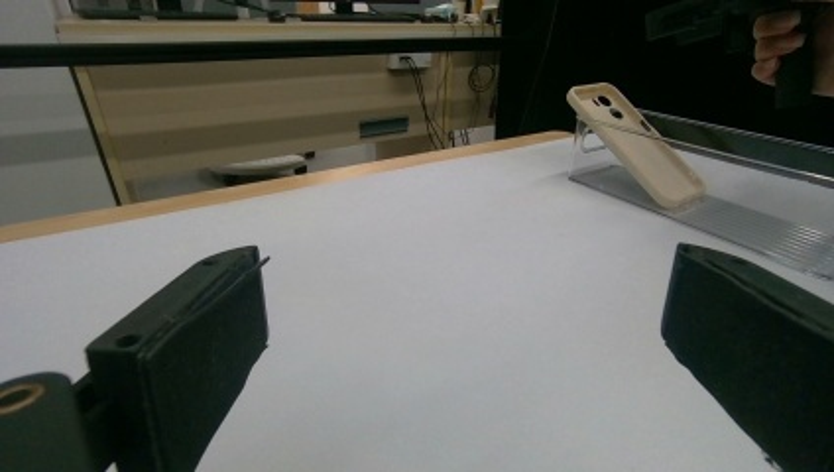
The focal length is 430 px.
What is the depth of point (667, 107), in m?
1.12
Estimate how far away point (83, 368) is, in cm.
22.5
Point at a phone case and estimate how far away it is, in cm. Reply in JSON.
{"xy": [663, 174], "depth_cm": 44.6}
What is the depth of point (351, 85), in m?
1.51
